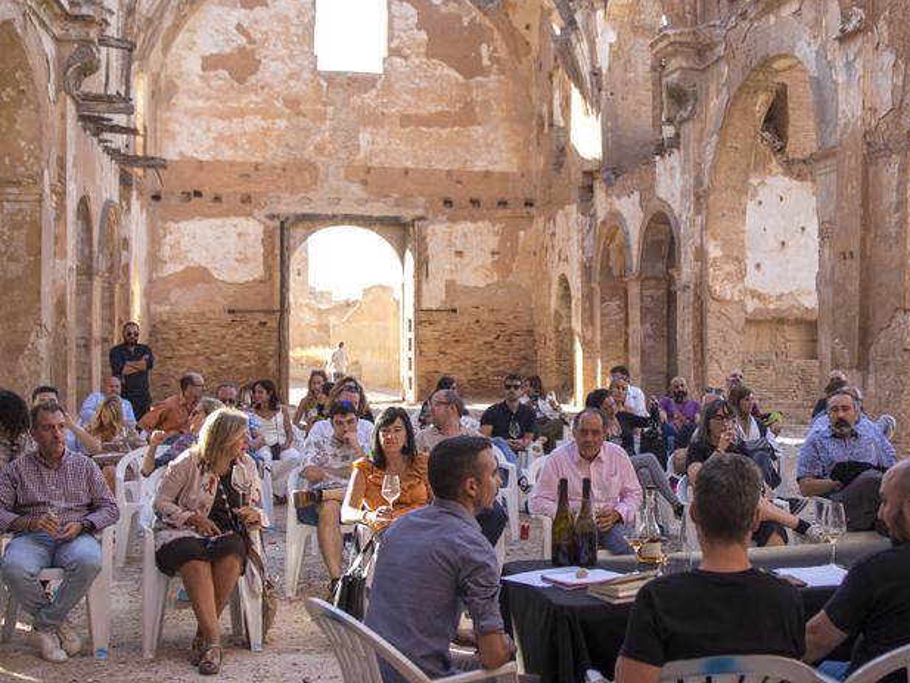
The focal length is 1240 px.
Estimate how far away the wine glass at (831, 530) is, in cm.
430.1
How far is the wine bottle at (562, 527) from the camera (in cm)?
463.7
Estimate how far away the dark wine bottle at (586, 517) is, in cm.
419.5
